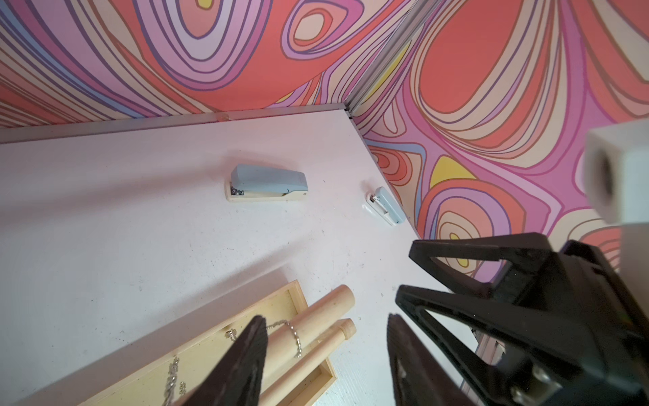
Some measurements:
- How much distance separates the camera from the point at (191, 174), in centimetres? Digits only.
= 38.7
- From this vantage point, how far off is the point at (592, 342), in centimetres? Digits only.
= 9.2
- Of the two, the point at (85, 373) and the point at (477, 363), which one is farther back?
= point at (85, 373)
